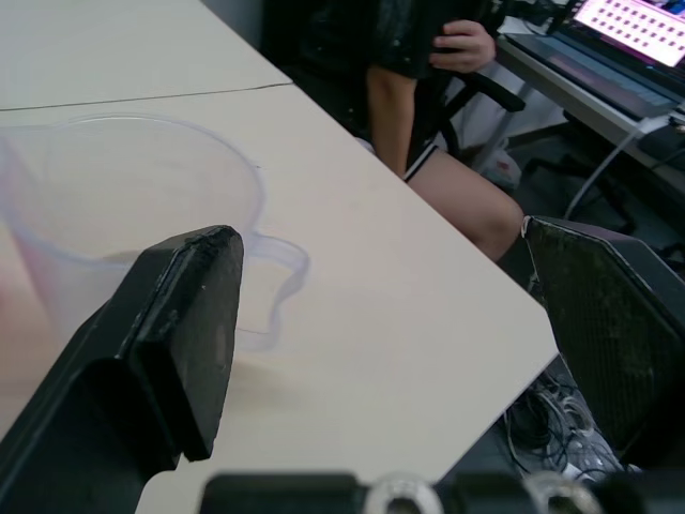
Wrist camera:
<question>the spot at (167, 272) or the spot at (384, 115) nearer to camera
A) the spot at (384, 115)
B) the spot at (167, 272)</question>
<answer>B) the spot at (167, 272)</answer>
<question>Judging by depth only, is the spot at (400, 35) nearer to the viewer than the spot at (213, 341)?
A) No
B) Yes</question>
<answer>A) No</answer>
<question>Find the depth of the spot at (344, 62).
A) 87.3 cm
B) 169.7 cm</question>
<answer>A) 87.3 cm</answer>
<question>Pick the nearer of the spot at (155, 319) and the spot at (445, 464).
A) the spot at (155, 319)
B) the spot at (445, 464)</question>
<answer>A) the spot at (155, 319)</answer>
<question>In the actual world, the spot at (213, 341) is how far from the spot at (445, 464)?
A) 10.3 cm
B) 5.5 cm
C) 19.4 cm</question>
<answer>C) 19.4 cm</answer>
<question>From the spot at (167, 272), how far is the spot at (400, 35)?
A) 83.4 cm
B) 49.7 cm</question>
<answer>A) 83.4 cm</answer>
